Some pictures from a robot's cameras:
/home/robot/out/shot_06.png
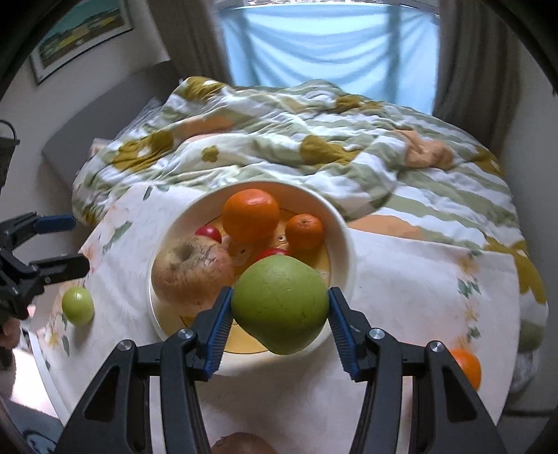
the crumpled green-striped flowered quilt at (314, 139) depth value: 569 mm
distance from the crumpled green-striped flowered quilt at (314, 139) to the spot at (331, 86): 623 mm
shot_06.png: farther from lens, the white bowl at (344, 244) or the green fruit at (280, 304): the white bowl
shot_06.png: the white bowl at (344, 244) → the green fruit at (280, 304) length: 108 mm
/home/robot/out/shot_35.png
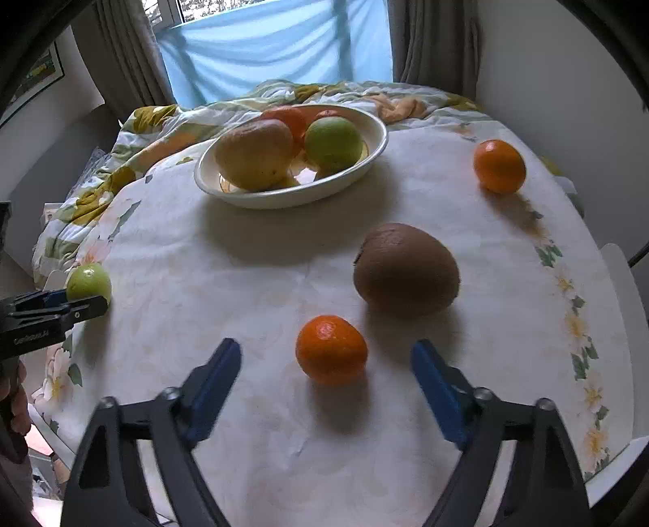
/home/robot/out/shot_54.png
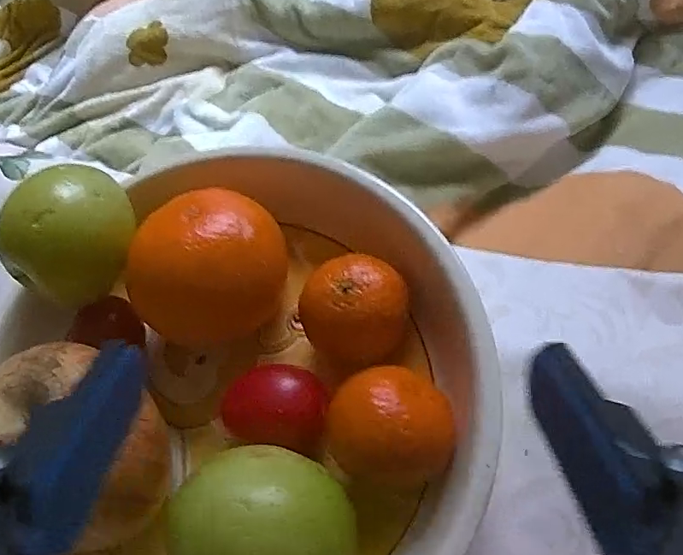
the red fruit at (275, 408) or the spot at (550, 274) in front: the red fruit at (275, 408)
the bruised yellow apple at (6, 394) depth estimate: 140 mm
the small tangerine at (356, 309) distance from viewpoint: 159 mm
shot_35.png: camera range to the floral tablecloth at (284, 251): 184 mm
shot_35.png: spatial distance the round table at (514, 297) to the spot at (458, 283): 61 mm
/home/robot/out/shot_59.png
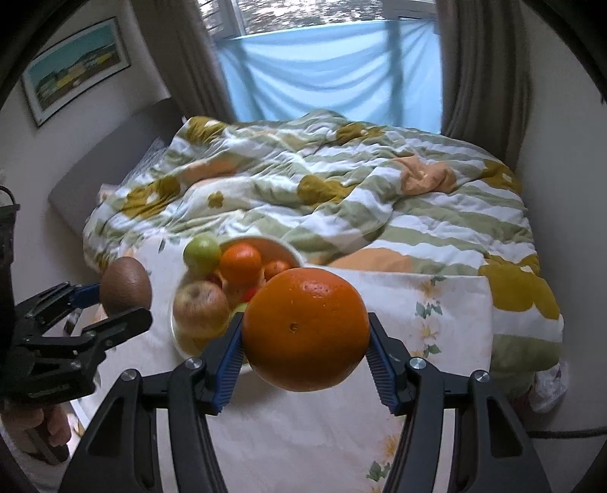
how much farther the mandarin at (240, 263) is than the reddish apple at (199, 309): 57 mm
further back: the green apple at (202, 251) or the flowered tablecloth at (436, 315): the green apple
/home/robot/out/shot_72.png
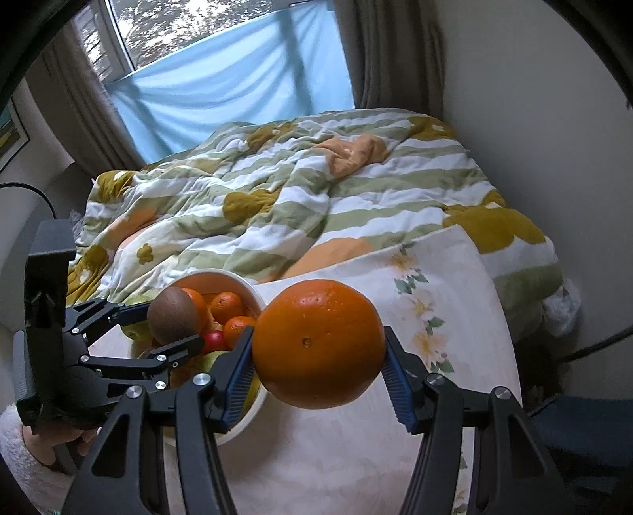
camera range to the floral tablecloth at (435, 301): 228 mm
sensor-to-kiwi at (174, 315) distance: 185 mm
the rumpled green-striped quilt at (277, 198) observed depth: 580 mm
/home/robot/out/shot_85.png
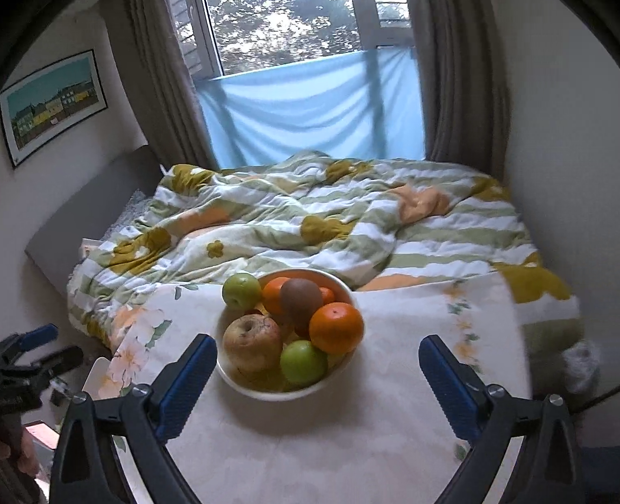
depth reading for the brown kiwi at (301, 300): 285 mm
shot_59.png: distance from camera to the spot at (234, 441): 196 mm
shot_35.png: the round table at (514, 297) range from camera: 141 mm
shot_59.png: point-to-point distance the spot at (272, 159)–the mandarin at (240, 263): 682 mm
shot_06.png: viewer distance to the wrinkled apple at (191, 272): 142 mm
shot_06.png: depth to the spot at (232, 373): 128 mm
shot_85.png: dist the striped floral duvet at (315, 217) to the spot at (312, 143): 845 mm
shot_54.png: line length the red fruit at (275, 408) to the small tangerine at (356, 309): 39 mm
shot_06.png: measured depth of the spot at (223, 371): 129 mm
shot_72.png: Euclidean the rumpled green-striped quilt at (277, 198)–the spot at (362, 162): 289 mm
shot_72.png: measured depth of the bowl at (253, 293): 234 mm
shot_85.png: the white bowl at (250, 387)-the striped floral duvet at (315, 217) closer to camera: the white bowl
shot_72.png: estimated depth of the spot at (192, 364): 188 mm
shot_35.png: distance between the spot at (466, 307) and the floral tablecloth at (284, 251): 135 mm
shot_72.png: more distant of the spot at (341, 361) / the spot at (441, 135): the spot at (441, 135)
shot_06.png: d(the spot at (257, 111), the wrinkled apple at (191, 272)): 783 mm
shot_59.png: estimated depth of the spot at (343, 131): 924 mm
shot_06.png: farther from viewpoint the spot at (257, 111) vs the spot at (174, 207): the spot at (257, 111)
